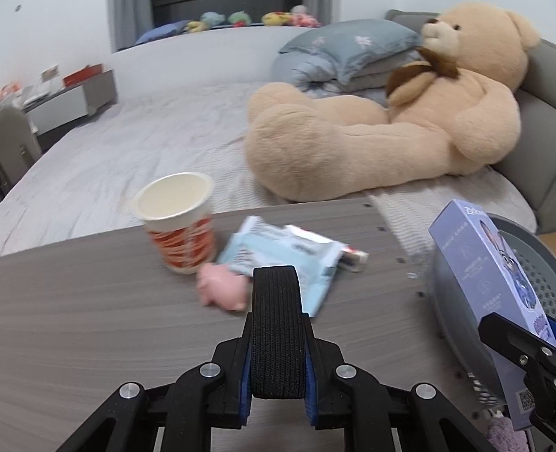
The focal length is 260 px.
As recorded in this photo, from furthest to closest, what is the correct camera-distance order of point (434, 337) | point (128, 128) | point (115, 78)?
point (115, 78) → point (128, 128) → point (434, 337)

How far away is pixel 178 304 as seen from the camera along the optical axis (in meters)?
0.221

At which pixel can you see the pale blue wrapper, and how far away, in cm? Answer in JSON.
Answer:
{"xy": [277, 246], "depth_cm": 23.0}

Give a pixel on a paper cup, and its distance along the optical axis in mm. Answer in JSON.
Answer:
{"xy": [176, 222], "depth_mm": 197}

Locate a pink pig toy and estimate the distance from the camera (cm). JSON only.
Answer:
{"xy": [221, 288], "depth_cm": 20.2}

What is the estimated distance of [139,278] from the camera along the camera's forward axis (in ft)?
0.794

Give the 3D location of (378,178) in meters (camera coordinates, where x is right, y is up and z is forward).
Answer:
(0.204, 0.100, 0.504)

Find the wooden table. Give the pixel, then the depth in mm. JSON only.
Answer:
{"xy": [63, 310], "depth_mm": 205}

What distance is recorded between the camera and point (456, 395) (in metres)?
0.146

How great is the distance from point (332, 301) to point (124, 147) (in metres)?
0.866

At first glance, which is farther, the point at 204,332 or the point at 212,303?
the point at 212,303

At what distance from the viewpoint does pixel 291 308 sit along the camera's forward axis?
95mm

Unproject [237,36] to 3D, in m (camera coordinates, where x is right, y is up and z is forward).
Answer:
(-0.245, 1.193, 1.314)

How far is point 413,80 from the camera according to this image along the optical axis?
0.623 m

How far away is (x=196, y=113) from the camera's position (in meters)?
0.998

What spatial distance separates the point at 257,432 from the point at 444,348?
0.173 m

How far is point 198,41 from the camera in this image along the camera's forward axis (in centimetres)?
129.1

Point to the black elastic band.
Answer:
(277, 332)

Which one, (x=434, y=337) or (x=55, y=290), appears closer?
(x=434, y=337)

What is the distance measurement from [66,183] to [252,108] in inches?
24.00

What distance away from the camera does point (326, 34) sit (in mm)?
941

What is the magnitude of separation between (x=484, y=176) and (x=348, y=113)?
496mm

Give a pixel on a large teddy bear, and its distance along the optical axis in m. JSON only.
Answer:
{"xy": [384, 113], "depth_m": 0.748}
